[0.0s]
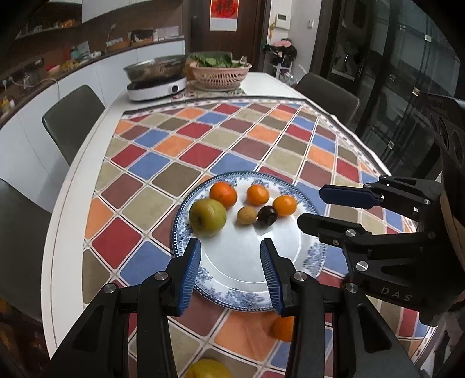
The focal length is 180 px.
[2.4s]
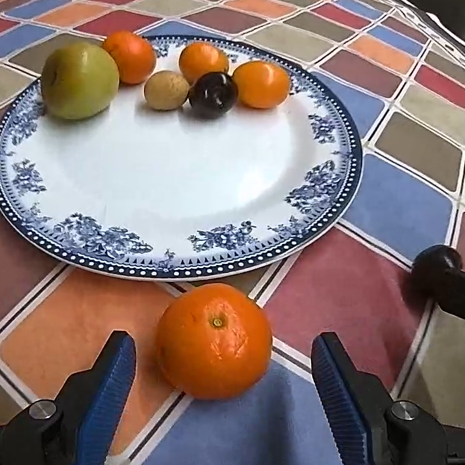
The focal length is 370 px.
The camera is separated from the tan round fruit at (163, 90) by 20.4 centimeters.
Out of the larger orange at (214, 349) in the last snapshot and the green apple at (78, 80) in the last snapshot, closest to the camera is the larger orange.
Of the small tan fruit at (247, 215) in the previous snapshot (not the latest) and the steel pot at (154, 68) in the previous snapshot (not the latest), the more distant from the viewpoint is the steel pot.
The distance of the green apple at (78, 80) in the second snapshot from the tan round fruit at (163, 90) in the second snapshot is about 5.1 centimeters.
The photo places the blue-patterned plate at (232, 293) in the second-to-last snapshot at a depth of 18.4 centimeters.
